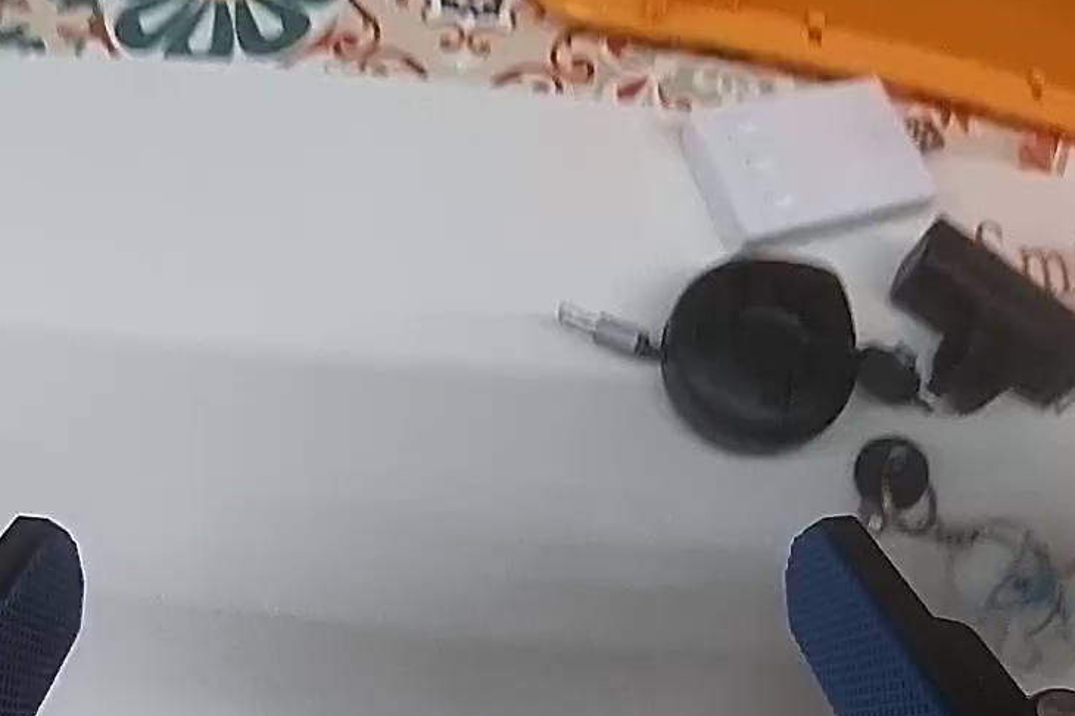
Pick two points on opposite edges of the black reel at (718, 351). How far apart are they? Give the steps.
True span: about 5.0 cm
Opposite edges: (694, 277), (752, 455)
Span in pixels = sqrt((752 - 694)^2 + (455 - 277)^2) = 187 px
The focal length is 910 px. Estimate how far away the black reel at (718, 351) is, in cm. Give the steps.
Depth = focal length * true span / span in pixels = 910 * 5.0 / 187 = 24.3 cm
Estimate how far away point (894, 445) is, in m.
0.234
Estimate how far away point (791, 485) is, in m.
0.233
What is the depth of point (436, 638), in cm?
21.5
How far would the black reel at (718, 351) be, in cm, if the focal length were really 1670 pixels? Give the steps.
Depth = focal length * true span / span in pixels = 1670 * 5.0 / 187 = 44.7 cm
